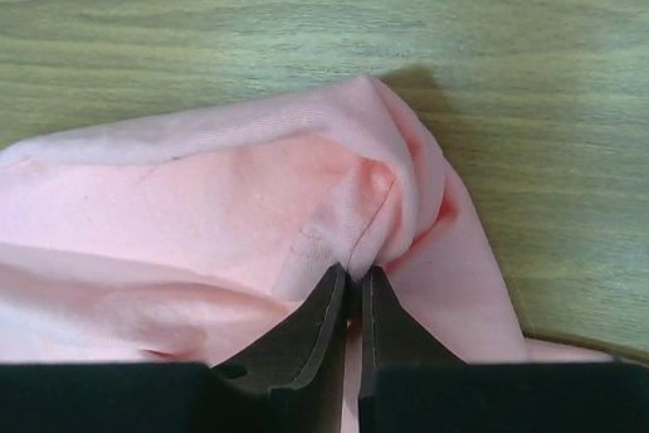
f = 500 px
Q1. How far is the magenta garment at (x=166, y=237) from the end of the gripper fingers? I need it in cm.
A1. 9.6 centimeters.

